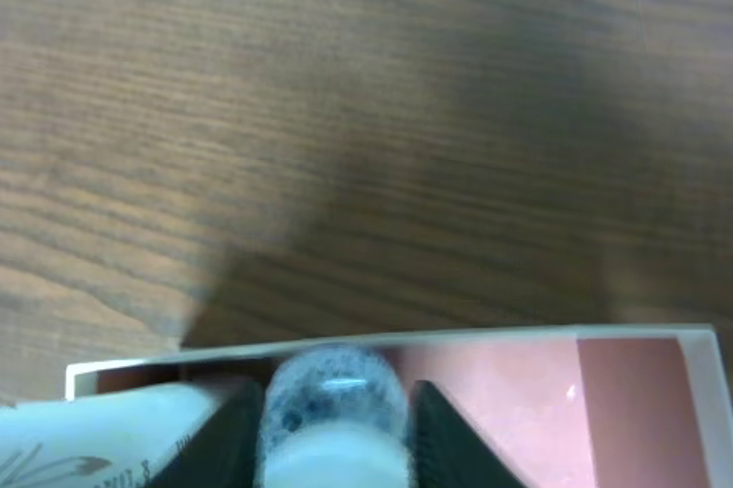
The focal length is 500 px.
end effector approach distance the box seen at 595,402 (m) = 0.103
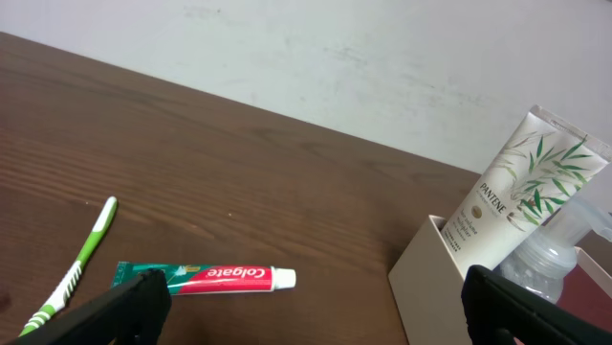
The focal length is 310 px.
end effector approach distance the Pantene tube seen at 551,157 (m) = 0.123
